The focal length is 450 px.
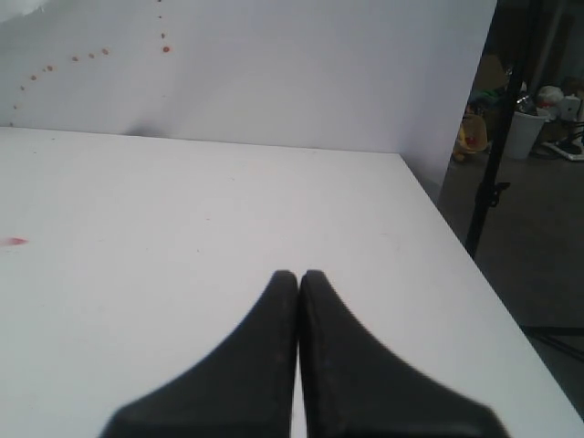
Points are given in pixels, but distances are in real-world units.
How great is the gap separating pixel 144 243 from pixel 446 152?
51.2 centimetres

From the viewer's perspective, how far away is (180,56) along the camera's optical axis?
0.652m

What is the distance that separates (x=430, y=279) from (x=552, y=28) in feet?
12.140

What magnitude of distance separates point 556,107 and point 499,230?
1709mm

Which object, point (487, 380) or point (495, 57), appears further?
point (495, 57)

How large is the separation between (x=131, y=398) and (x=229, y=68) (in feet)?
1.591

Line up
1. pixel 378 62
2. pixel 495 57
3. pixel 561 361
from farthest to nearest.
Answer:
pixel 495 57 > pixel 561 361 > pixel 378 62

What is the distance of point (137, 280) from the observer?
41.5 centimetres

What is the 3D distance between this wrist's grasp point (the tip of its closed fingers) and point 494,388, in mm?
291

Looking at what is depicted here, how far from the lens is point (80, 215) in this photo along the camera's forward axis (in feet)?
1.640

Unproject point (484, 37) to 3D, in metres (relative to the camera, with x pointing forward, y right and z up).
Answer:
(0.652, 0.278, 0.235)

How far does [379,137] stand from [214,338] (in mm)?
474

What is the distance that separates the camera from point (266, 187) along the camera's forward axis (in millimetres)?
603

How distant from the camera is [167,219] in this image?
51.0 cm

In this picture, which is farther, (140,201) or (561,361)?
(561,361)

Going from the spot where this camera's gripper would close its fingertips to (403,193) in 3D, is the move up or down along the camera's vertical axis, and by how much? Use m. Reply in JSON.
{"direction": "up", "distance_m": 0.044}

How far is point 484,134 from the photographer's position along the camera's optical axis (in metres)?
2.707

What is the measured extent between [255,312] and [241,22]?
0.607 m

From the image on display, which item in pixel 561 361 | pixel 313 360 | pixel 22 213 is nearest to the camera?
pixel 313 360

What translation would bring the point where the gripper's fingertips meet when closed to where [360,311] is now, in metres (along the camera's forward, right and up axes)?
(0.285, 0.061, -0.065)

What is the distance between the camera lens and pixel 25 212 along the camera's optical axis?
0.494m

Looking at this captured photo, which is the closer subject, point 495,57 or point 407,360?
point 407,360

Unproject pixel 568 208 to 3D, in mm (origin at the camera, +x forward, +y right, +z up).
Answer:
(2294, 1402, -36)

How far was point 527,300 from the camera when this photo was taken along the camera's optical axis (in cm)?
158.7

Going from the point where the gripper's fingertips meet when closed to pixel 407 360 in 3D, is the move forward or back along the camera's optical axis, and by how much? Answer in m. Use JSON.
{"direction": "forward", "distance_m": 0.239}

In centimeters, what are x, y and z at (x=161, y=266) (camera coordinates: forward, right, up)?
(43.5, -12.5, -6.3)

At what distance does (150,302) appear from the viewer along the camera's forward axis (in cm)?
39.1
